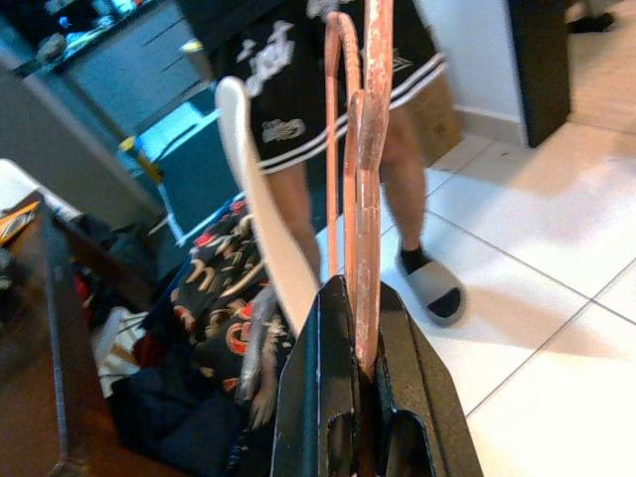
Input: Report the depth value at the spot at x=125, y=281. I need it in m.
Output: ~0.880 m
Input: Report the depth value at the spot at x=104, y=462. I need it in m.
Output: ~0.282 m
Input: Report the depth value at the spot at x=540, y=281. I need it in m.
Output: ~0.918 m
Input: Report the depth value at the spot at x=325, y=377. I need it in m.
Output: ~0.069 m
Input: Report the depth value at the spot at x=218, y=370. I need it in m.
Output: ~0.458 m
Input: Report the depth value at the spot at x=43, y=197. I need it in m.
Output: ~0.788 m
